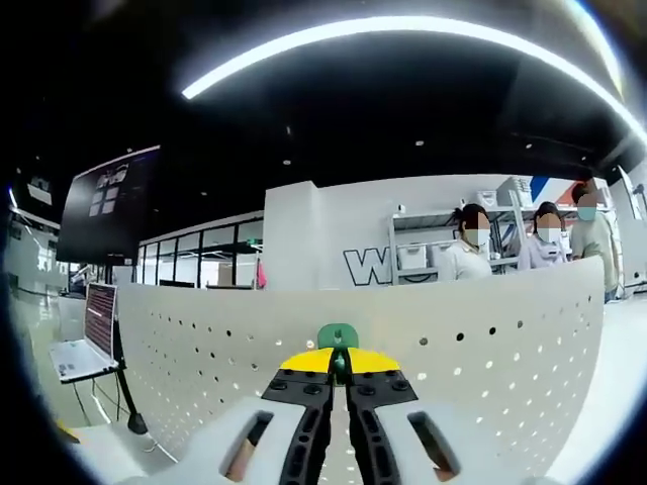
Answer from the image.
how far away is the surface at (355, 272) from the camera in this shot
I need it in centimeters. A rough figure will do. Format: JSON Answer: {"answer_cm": 263}
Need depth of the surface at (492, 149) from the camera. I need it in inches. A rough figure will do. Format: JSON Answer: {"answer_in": 80}
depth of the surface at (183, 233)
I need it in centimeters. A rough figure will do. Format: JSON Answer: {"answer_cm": 415}
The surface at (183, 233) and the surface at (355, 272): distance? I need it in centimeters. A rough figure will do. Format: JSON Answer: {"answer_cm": 419}
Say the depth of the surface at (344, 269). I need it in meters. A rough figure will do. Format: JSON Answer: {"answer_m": 2.66}
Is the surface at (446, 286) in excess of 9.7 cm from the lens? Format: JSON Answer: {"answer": true}
